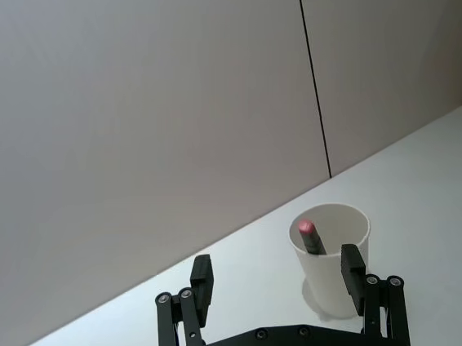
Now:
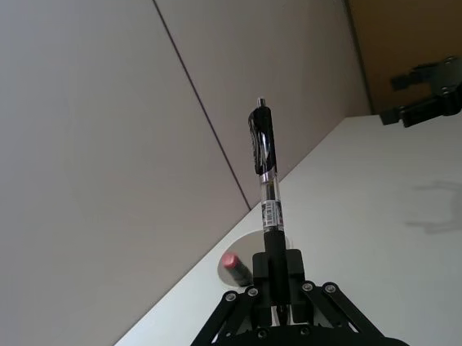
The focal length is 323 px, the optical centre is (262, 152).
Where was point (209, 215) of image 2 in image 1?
[291, 172]
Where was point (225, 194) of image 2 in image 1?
[311, 156]
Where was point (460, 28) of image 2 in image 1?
out of view
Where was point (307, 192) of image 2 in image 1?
[396, 175]
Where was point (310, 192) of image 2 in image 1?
[399, 177]
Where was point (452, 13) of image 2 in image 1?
out of view
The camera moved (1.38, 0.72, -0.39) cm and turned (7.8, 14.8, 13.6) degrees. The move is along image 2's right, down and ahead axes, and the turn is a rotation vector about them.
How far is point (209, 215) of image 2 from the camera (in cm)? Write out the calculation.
In image 1: (291, 172)
Lens distortion: small
Without the rotation = (291, 172) rotated by (-7.8, -14.8, -13.6) degrees = (217, 219)
Shift in x = 217 - 209 = 8 px, too small to triangulate
Depth ≈ 55.9 cm
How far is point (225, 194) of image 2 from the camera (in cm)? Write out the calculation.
In image 1: (311, 156)
Lens distortion: small
Without the rotation = (311, 156) rotated by (-7.8, -14.8, -13.6) degrees = (233, 198)
Shift in x = 233 - 225 = 8 px, too small to triangulate
Depth ≈ 58.2 cm
